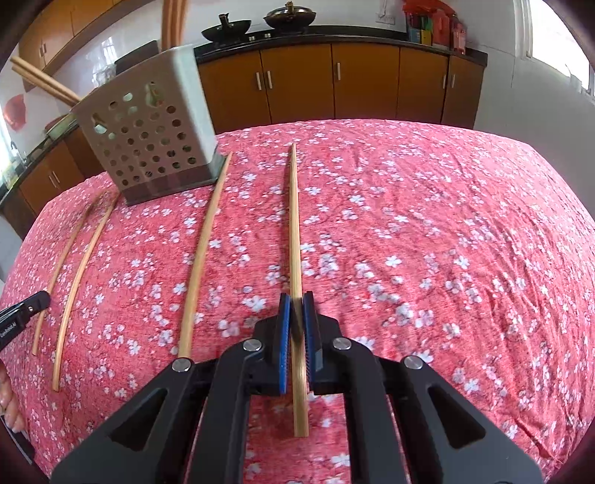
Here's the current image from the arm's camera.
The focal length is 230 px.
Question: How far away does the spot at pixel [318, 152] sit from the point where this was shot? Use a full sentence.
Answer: The spot at pixel [318, 152] is at a depth of 242 millimetres.

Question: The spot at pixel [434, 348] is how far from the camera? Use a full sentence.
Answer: In this image, the depth of the spot at pixel [434, 348] is roughly 103 millimetres.

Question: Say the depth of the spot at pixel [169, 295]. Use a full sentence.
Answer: The camera's distance to the spot at pixel [169, 295] comes out to 142 millimetres.

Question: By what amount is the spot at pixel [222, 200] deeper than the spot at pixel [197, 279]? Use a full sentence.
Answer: The difference in camera distance, the spot at pixel [222, 200] minus the spot at pixel [197, 279], is 56 millimetres.

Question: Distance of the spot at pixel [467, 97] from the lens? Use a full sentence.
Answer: Relative to the camera, the spot at pixel [467, 97] sits at a depth of 1066 millimetres.

